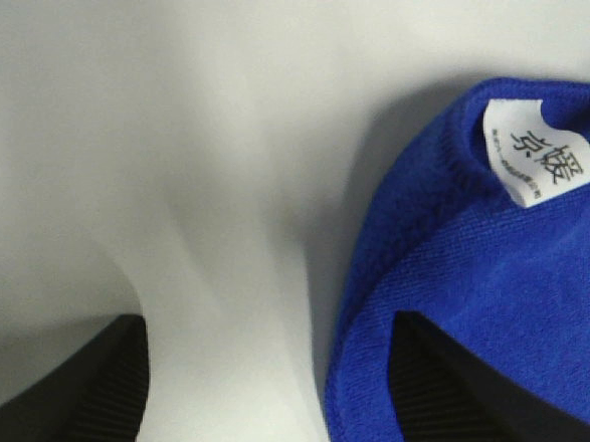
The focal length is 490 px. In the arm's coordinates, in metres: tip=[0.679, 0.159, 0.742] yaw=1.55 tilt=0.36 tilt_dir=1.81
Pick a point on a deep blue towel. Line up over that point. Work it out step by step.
Deep blue towel: pixel (497, 270)
Where the gripper would land: (250, 326)
Error right in the picture ≈ 0.074 m
Error up in the picture ≈ 0.011 m
Picture right, in the arm's axes = (cos(yaw), sin(yaw)) = (cos(1.55), sin(1.55)) = (0.021, 1.000)
Picture up, in the arm's axes = (-sin(yaw), cos(yaw)) = (-1.000, 0.021)
Move = error right × picture right + error up × picture up = 0.074 × (0.021, 1.000) + 0.011 × (-1.000, 0.021) = (-0.009, 0.074) m
Target = tip + move = (0.679, 0.159) + (-0.009, 0.074) = (0.670, 0.233) m
Length of the move = √((-0.009)² + 0.074²) = 0.075 m
Lined up before moving (within 0.02 m)? 0.075 ≥ 0.02, so no
